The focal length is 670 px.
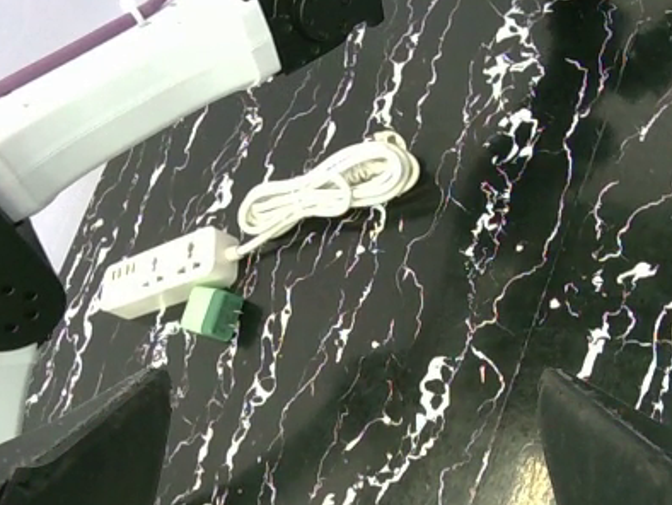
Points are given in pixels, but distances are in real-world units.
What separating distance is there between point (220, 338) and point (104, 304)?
161mm

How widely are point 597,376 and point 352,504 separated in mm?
190

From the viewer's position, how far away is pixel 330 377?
19.97 inches

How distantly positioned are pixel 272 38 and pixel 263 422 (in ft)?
0.968

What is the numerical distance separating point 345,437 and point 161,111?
0.256 metres

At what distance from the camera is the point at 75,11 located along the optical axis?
837 mm

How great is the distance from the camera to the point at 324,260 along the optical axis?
0.555 m

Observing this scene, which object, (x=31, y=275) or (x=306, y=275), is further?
(x=306, y=275)

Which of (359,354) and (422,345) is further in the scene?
(359,354)

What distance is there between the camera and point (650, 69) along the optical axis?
17.46 inches

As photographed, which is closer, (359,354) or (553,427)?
(553,427)

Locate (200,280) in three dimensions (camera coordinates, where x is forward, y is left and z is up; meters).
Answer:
(0.601, 0.121, -0.026)

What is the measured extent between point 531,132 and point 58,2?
0.615 meters

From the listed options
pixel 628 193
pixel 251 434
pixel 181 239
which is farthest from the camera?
pixel 181 239

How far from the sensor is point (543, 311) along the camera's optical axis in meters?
0.425

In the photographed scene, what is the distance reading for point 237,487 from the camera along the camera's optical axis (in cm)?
52.3

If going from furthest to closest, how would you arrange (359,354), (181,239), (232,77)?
(181,239) → (359,354) → (232,77)

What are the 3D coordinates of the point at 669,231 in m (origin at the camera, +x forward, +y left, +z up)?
(0.396, -0.201, 0.013)

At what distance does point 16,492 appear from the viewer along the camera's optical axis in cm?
8.3

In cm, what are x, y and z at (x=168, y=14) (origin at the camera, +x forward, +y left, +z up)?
(37.8, 9.2, 13.0)

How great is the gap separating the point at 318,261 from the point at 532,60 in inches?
8.99

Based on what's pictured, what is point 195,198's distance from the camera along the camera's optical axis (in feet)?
2.278

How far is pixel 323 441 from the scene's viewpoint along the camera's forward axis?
49.0 centimetres
